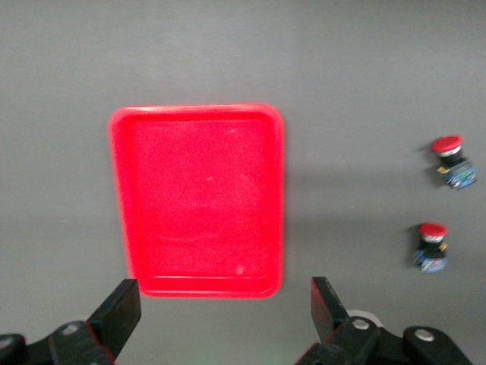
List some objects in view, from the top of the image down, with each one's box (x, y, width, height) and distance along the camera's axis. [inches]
1. red plastic tray: [109, 104, 174, 194]; 19.7 in
2. small bottle with red cap: [432, 135, 44, 55]; 17.3 in
3. small bottle with red cap: [415, 222, 33, 51]; 18.8 in

